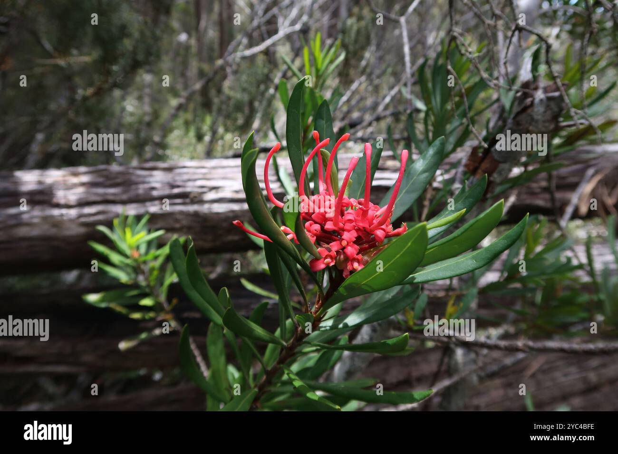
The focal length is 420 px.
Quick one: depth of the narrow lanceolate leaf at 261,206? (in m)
about 0.111 m
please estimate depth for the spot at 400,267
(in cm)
about 11.3 cm
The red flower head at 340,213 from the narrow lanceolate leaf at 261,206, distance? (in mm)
about 26 mm
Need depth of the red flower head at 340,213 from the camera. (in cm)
about 12.6 cm
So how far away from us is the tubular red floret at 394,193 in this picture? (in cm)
about 12.1 cm
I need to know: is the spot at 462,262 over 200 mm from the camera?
no
